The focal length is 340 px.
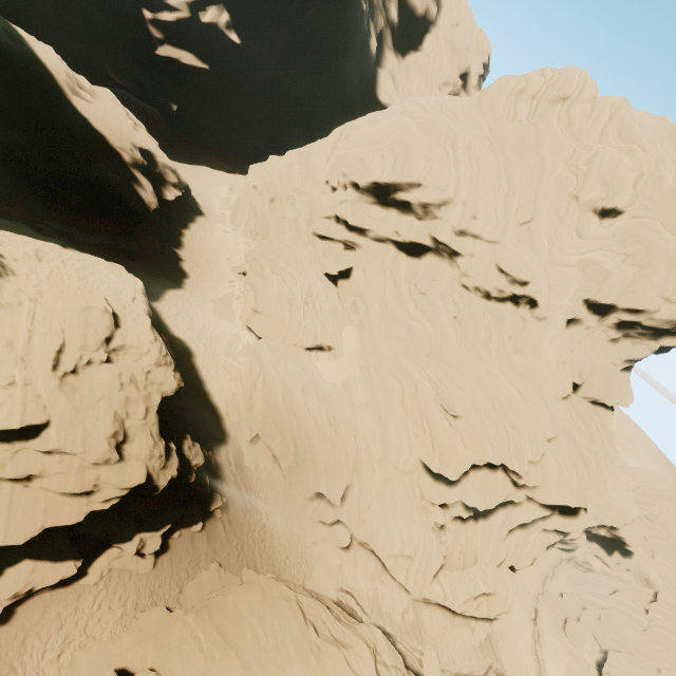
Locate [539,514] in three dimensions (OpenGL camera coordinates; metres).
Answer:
(17.99, -15.82, -30.22)

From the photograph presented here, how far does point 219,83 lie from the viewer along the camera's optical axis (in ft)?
184

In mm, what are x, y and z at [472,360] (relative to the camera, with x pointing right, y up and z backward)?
(12837, -2165, -32219)

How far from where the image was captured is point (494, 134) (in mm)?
34719

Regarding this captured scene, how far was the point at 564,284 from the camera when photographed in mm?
31844

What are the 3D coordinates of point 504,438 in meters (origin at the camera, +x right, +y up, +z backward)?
(14.13, -8.57, -28.70)

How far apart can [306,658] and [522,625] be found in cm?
3430

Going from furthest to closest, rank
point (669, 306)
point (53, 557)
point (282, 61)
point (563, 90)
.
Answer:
point (282, 61)
point (563, 90)
point (669, 306)
point (53, 557)

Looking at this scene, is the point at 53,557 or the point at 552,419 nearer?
the point at 53,557

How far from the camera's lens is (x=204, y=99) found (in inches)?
2274

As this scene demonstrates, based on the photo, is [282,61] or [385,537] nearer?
[385,537]

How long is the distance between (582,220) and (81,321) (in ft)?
140

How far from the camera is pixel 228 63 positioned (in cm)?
5300

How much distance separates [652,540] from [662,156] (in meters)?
67.3

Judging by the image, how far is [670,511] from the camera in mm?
62375

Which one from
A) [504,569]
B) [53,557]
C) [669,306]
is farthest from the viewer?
[504,569]

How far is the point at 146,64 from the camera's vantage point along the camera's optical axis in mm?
48656

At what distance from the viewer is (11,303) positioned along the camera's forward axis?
14445 millimetres

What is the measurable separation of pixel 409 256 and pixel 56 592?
34976 millimetres

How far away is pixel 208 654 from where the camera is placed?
14.4m

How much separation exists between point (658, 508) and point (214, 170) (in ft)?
339

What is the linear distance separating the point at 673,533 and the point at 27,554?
299 ft

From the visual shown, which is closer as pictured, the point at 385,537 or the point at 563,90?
the point at 385,537
